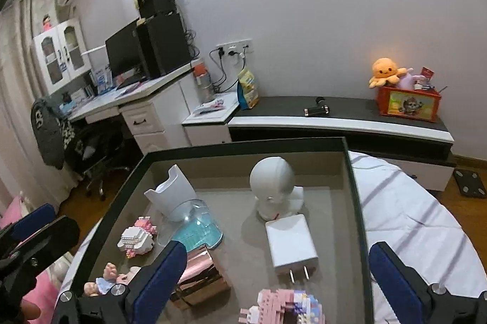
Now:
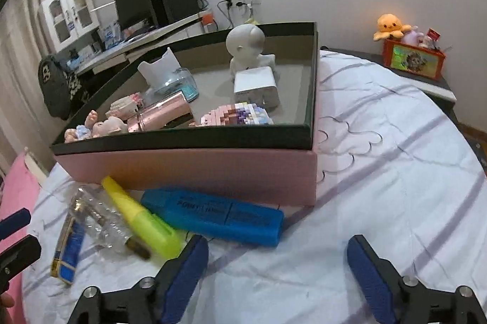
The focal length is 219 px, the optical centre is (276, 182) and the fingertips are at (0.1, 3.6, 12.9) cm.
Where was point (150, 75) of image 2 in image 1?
[161, 206]
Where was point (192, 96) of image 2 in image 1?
[217, 242]
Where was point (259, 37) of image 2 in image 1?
[288, 178]
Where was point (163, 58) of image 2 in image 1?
[172, 182]
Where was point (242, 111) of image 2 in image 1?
[298, 306]
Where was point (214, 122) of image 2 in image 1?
[271, 317]
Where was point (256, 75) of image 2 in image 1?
[293, 234]
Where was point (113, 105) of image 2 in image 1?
[125, 236]
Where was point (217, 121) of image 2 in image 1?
[273, 315]
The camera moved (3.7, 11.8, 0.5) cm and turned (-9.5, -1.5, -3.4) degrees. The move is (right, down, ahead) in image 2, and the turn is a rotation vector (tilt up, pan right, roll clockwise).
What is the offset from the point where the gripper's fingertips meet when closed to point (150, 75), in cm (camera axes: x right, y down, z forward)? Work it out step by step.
In image 1: (161, 206)
Lens distortion: too large to triangulate
Depth by eye ≈ 22.3 cm
Right of the camera ≈ -16.2 cm
Down from the camera ≈ -13.7 cm
From the fingertips = (right, down, depth) − fingertips = (-16.2, -13.7, 22.3) − (0.1, 3.6, 12.9) = (-16.3, -17.3, 9.4) cm
Between the fingers? no
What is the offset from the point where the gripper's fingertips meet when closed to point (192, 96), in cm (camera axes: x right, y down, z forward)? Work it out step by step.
In image 1: (217, 242)
Lens distortion: too large to triangulate
Depth by eye ≈ 22.4 cm
Right of the camera ≈ -9.6 cm
Down from the camera ≈ -9.8 cm
From the fingertips = (right, down, depth) − fingertips = (-9.6, -9.8, 22.4) − (0.1, 3.6, 12.9) = (-9.7, -13.4, 9.5) cm
Between the fingers? no
